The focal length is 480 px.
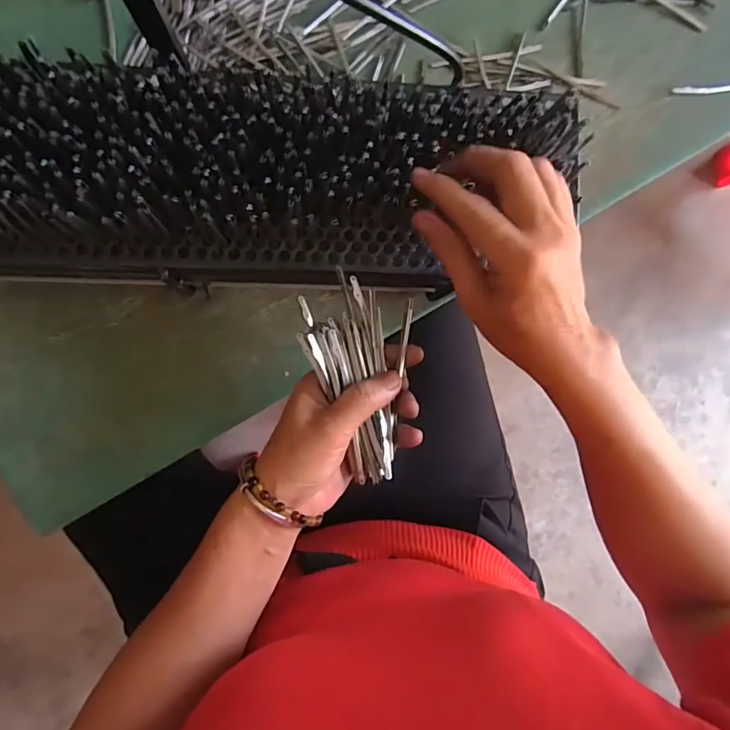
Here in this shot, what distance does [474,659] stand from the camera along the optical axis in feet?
0.839

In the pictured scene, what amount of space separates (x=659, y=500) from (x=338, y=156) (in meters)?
0.295

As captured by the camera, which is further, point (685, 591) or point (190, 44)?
point (190, 44)

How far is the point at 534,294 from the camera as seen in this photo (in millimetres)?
252

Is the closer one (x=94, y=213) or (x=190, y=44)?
(x=94, y=213)

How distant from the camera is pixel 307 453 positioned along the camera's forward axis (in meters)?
0.294

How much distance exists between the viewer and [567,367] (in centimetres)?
28.0

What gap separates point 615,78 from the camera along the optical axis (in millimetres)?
461

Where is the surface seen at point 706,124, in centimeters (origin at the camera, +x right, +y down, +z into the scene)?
(32.9, -23.2, 46.1)

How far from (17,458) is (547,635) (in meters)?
0.445

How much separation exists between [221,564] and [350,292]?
19.3cm

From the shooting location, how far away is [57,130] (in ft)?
0.973

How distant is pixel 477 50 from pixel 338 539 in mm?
455

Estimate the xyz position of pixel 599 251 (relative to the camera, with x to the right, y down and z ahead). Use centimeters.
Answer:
(50.7, -24.5, 103.2)

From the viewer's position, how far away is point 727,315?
3.780 feet

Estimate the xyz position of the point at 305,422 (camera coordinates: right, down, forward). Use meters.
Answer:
(-0.038, 0.036, 0.303)

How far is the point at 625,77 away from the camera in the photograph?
0.461 m

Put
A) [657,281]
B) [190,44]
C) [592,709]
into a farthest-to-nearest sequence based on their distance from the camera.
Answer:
[657,281], [190,44], [592,709]

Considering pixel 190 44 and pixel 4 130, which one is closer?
pixel 4 130

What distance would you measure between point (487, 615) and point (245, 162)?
312 millimetres

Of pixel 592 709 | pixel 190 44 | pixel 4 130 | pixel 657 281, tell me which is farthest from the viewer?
pixel 657 281

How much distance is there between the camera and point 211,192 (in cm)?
30.0

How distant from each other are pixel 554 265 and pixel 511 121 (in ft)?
0.430
